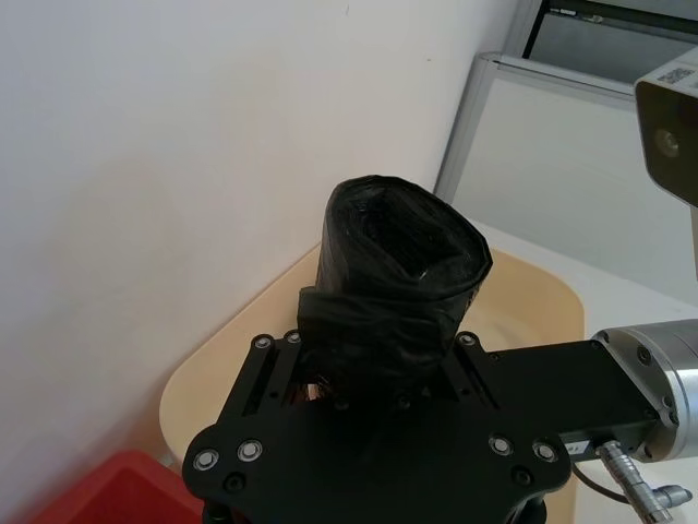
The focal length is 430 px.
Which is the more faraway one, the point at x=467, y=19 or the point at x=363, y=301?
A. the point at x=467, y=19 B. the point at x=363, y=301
A.
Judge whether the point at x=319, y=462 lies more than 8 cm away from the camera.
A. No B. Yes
B.
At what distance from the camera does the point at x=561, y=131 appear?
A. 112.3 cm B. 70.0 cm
B.
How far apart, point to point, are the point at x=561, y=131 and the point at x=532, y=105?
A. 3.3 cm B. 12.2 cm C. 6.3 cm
C.
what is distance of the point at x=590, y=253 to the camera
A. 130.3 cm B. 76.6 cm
B.
